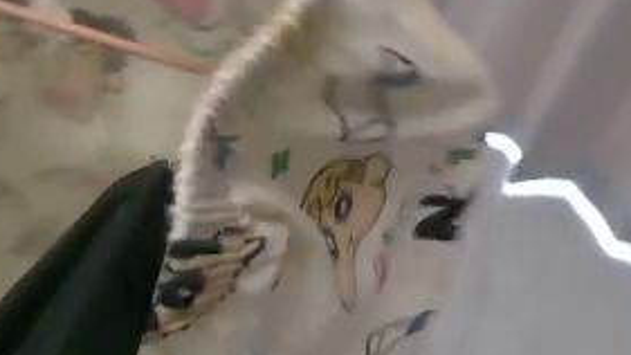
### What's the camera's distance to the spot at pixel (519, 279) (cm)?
133.0 cm

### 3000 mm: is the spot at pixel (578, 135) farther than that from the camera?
No

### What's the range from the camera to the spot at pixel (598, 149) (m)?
1.274 m

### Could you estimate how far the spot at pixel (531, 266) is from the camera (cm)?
134.8 cm

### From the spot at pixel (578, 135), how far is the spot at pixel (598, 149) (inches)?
1.8 in

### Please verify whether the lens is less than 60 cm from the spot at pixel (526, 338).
No

